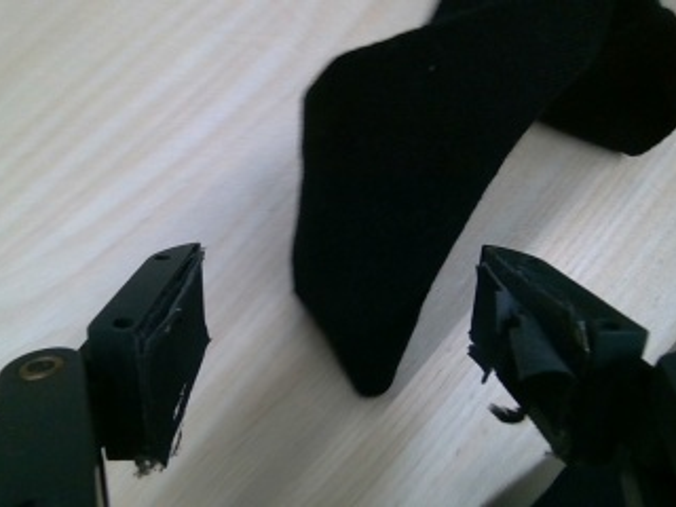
Operator: Checking: how far is pixel x=379, y=315 from my camera right now?
Robot: The picture puts pixel x=379, y=315 at a depth of 5.4 inches.
Operator: Checking: how far is pixel x=501, y=271 from my camera right now?
Robot: The picture puts pixel x=501, y=271 at a depth of 3.7 inches.
Operator: Checking: how far is pixel x=235, y=140 from my camera right now?
Robot: The picture puts pixel x=235, y=140 at a depth of 6.0 inches.
Operator: Checking: how far is pixel x=328, y=474 from my camera right now?
Robot: The picture puts pixel x=328, y=474 at a depth of 5.1 inches.
Operator: Checking: how far is pixel x=377, y=34 from my camera right now?
Robot: The picture puts pixel x=377, y=34 at a depth of 6.7 inches.
Operator: Checking: how far is pixel x=368, y=478 from my camera right now?
Robot: The picture puts pixel x=368, y=478 at a depth of 5.1 inches.
Operator: Pixel x=613, y=123 closer than 4 inches to the lens? Yes or no?
Robot: No.
